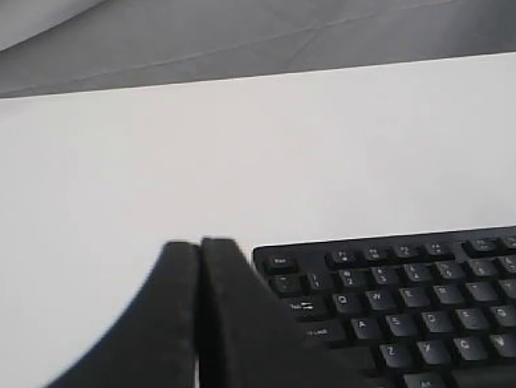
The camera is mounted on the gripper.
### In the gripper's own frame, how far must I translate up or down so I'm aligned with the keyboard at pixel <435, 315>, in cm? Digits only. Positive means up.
-13.7

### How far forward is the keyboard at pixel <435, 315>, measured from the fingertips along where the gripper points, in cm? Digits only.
19.2

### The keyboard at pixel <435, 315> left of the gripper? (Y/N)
N

